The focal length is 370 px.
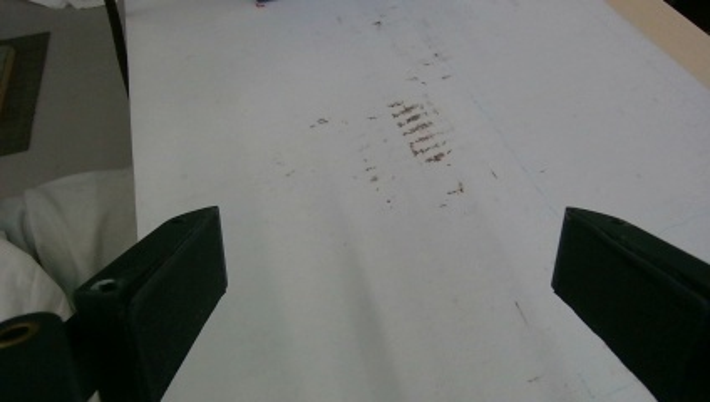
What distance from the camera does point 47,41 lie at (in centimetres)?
138.6

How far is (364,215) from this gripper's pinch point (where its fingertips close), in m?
0.161

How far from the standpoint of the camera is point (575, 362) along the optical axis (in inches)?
8.66

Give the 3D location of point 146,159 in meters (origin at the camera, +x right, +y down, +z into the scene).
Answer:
(-0.175, -0.034, 0.305)

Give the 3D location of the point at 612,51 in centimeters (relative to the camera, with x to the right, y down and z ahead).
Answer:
(25.4, -14.7, 35.5)

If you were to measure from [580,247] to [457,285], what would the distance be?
0.169m

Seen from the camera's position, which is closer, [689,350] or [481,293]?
[689,350]

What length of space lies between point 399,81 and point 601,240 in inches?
11.42

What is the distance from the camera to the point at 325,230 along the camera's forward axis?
268 millimetres

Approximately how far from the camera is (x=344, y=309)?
24.0 centimetres

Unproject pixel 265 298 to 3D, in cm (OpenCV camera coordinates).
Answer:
(-6.0, 6.7, 24.5)

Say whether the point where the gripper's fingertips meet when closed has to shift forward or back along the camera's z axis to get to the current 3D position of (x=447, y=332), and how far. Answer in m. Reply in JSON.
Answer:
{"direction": "forward", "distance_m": 0.118}

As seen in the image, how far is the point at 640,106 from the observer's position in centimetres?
31.9

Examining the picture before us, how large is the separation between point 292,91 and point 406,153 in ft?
0.408

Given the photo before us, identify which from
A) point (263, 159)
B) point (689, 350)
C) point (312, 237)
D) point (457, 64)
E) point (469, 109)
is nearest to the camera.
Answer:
point (689, 350)

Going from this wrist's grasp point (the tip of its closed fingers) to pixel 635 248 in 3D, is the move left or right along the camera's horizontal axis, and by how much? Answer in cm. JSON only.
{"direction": "right", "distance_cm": 4.6}

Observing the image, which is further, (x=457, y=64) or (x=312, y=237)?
(x=457, y=64)

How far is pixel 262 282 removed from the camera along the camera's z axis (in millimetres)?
251

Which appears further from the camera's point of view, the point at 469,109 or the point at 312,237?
the point at 469,109

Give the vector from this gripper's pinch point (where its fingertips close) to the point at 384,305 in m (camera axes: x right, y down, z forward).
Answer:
(0.011, 0.063, 0.128)

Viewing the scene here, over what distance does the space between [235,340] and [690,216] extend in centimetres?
33.4

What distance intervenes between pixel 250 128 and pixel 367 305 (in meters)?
0.183

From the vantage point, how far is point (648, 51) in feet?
1.159

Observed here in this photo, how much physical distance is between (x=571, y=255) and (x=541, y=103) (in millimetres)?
282

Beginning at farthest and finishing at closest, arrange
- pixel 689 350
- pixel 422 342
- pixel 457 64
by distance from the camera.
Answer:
pixel 457 64 → pixel 422 342 → pixel 689 350

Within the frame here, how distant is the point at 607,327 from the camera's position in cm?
7.8

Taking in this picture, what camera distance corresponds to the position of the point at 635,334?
0.071 m
